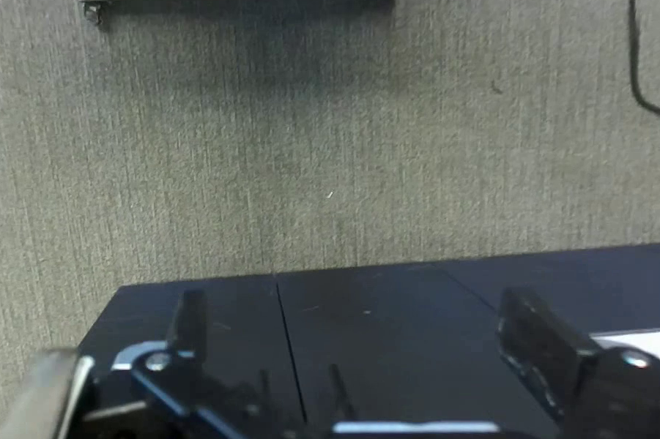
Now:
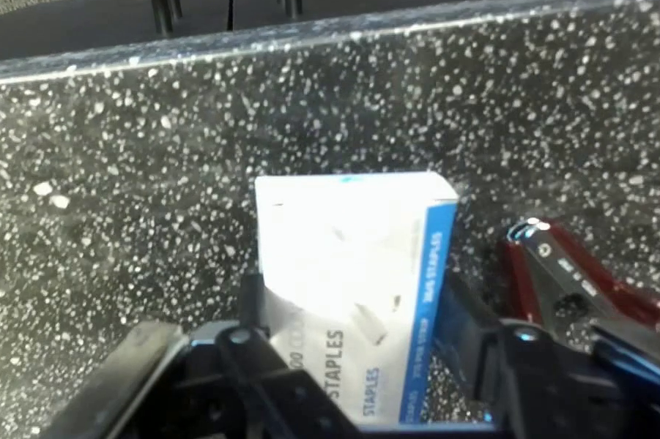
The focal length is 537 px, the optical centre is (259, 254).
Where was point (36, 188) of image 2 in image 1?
out of view
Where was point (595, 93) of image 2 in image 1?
out of view
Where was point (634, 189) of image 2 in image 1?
out of view
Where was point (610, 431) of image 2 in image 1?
on the gripper
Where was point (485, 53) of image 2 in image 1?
out of view
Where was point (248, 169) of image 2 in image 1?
out of view
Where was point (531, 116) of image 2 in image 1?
out of view
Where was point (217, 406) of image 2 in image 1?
on the gripper
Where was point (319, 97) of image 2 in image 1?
out of view
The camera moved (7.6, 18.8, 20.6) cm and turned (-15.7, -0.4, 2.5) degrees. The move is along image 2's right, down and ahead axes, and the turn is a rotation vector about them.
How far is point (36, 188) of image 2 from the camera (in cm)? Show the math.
In image 1: out of view, so can't triangulate
Depth by eye ≈ 19.2 cm
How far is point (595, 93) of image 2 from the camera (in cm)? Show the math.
In image 1: out of view, so can't triangulate
Depth by eye ≈ 18.1 cm
